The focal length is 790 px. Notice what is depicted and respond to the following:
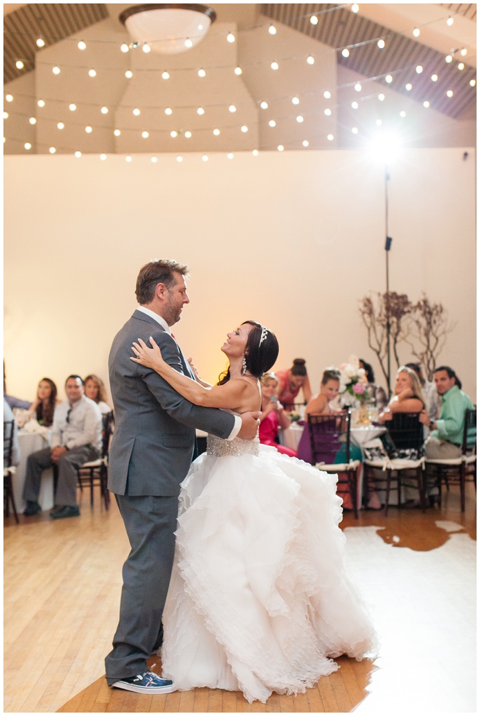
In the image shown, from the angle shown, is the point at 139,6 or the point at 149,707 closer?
the point at 149,707

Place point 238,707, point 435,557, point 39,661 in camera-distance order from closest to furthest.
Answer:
point 238,707 → point 39,661 → point 435,557

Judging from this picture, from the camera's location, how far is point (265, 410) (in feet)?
20.7

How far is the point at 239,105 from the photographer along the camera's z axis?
35.9 ft

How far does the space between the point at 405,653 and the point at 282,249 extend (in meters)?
7.17

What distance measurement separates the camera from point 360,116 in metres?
11.8

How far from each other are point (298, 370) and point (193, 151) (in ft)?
14.0

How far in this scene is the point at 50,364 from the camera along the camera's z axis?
33.4 feet

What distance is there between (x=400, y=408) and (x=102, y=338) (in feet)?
15.1

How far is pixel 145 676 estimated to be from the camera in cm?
330

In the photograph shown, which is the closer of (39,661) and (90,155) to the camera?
(39,661)

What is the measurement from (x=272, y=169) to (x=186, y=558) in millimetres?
7782

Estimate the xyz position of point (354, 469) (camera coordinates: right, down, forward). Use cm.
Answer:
(102, 99, 695)

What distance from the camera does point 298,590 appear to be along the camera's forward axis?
3.37m

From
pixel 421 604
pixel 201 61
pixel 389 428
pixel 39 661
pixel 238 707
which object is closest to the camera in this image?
pixel 238 707

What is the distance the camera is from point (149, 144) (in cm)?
1109

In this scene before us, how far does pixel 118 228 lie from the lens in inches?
403

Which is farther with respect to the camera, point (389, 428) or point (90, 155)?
point (90, 155)

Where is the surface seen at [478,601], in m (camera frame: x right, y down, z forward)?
(1.29, 1.31, 4.23)

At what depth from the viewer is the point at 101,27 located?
11.6m

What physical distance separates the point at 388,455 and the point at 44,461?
10.3 feet

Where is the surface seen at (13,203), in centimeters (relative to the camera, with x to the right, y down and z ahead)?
(-296, -202, 1025)

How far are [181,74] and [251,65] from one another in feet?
3.67
